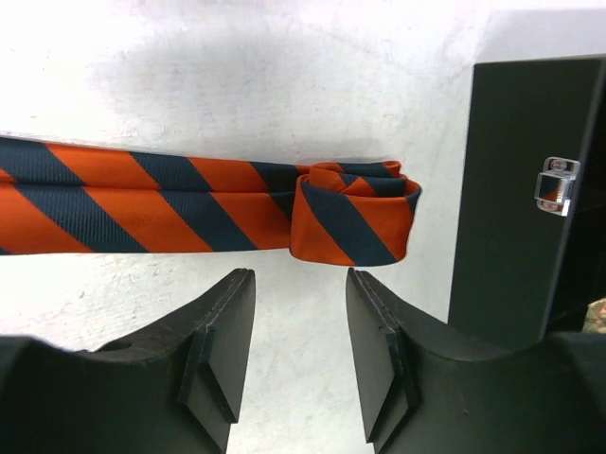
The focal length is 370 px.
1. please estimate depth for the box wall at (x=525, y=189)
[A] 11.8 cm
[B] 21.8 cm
B
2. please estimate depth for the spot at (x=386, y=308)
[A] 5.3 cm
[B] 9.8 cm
B
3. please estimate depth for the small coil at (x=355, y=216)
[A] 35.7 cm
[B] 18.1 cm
B
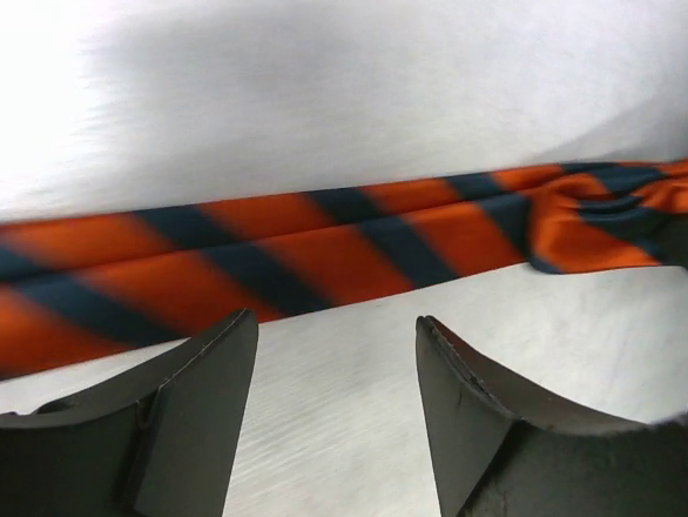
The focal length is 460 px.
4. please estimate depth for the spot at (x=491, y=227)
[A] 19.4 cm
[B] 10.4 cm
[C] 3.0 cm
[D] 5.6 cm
A
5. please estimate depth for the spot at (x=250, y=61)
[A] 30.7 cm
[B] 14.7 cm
B
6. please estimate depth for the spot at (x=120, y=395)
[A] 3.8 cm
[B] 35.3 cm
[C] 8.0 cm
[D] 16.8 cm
C
